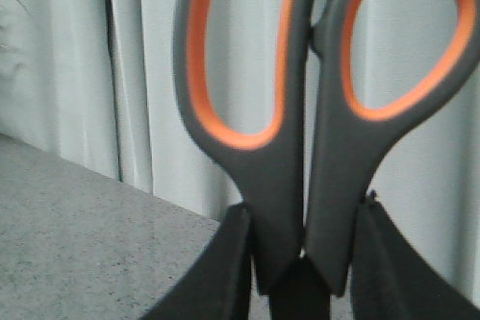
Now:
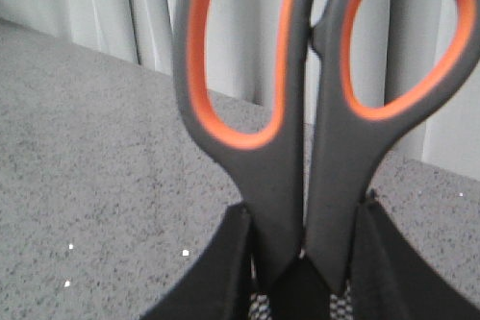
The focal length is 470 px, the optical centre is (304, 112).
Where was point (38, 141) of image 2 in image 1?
[33, 260]
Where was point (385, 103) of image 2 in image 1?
hidden
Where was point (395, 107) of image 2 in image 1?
moved
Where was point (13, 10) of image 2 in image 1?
[7, 122]
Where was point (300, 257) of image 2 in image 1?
moved
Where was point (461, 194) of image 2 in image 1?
hidden
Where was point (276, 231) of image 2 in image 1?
moved
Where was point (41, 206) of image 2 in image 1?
out of view
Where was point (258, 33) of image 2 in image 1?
hidden
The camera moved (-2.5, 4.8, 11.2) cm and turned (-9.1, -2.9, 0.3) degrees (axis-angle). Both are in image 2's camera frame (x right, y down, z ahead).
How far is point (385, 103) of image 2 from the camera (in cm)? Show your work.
Same point in image 1: hidden, so can't triangulate
Depth by eye ≈ 43.9 cm
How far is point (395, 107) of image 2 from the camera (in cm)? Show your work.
Same point in image 1: it moved, so can't triangulate
Depth by eye ≈ 12.3 cm
